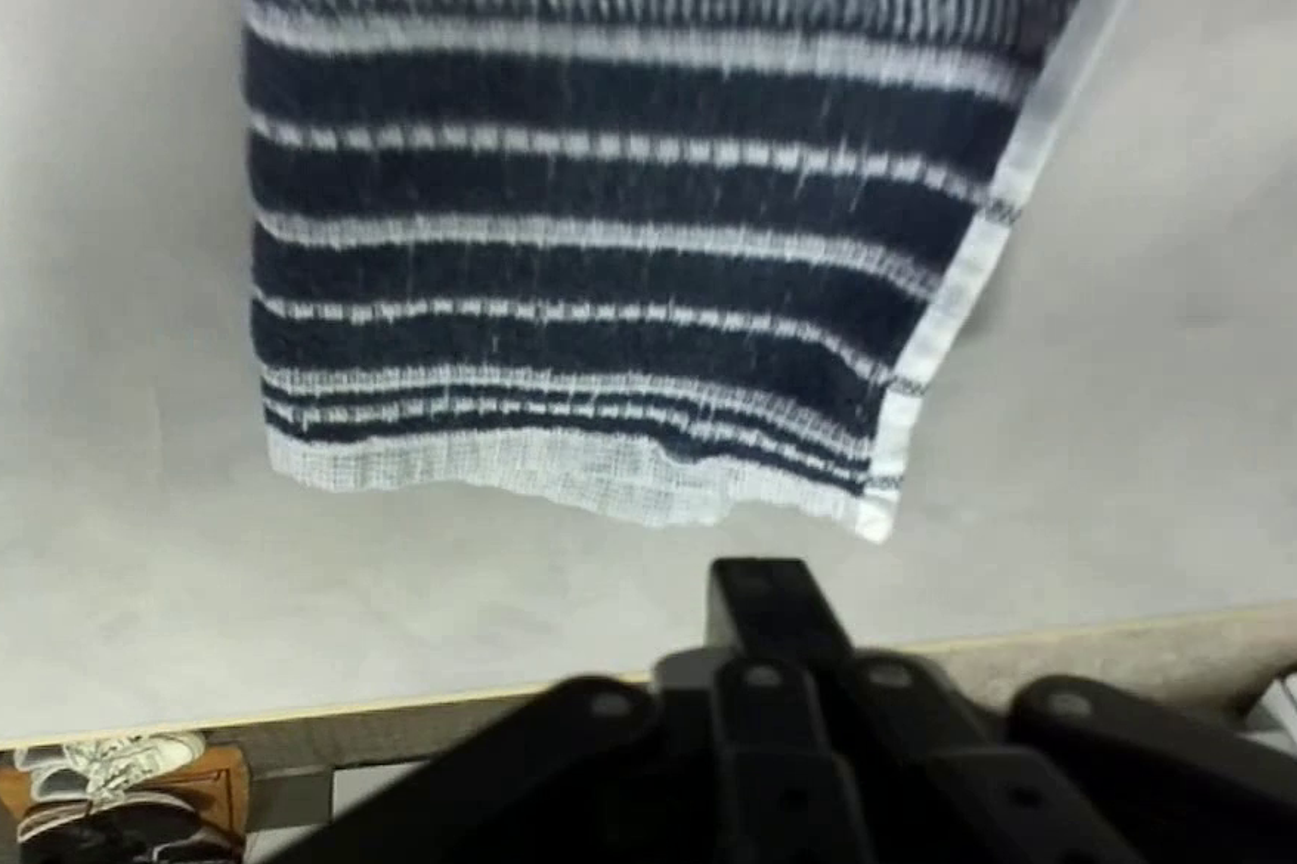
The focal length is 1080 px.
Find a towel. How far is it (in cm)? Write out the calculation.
Position in the image: (640, 192)
Edges: (253, 256), (996, 256)
Size in pixels = 996 - 253 = 743 px
Physical size ~ 15.5 cm
Distance from the camera = focal length * physical size / size in pixels = 1080 * 15.5 / 743 = 22.5 cm
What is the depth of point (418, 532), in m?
0.312
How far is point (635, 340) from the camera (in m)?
0.247
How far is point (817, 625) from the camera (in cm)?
14.3
